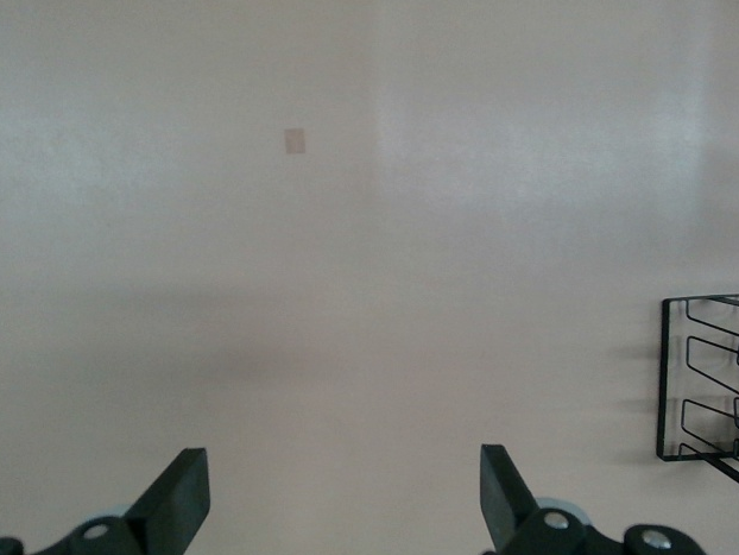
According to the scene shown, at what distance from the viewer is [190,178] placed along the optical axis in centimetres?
56.4

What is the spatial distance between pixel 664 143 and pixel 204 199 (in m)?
0.58

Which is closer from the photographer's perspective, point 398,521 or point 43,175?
point 43,175

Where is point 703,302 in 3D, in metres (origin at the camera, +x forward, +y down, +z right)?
(0.597, 0.033, 0.443)

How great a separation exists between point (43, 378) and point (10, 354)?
5.0 cm

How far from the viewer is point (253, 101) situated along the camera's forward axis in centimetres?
55.4

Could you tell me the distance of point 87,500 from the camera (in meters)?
0.62

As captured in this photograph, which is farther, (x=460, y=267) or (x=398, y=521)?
(x=398, y=521)

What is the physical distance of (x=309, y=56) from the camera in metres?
0.55

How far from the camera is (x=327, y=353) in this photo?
59.8cm

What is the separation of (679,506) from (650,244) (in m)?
0.38

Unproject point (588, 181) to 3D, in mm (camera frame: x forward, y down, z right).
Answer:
(575, -121, 277)

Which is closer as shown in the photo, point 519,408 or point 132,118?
point 132,118

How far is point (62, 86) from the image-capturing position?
546 millimetres

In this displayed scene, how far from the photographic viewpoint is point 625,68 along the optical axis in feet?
1.83

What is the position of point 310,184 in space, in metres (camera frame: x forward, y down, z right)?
(0.569, -0.114, -0.072)

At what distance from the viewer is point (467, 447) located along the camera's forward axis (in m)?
0.62

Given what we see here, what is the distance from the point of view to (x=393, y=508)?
0.63m

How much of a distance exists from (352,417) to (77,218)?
42.7 centimetres

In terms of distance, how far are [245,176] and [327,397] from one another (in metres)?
0.30

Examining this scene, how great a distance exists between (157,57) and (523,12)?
0.44m
